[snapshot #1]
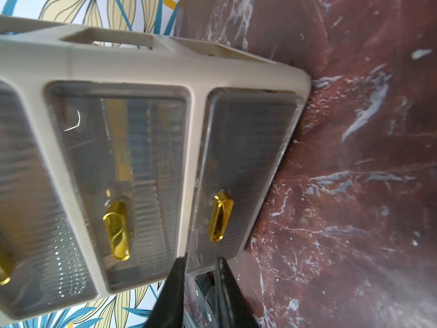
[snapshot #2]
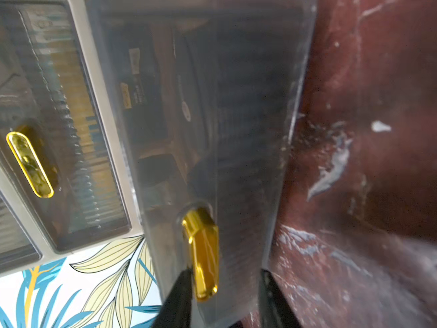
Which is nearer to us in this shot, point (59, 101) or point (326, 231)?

point (326, 231)

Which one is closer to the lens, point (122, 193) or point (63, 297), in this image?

point (122, 193)

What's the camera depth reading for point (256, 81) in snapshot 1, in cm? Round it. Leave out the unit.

11

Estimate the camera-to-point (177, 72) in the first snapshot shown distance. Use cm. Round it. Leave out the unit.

9

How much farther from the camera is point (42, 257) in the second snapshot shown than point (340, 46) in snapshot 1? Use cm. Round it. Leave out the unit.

9

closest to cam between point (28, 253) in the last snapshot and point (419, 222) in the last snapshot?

point (419, 222) in the last snapshot

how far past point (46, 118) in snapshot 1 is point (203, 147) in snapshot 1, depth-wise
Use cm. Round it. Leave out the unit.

4

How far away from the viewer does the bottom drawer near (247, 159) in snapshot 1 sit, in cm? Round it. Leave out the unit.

13

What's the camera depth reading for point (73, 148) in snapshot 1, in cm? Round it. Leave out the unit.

9

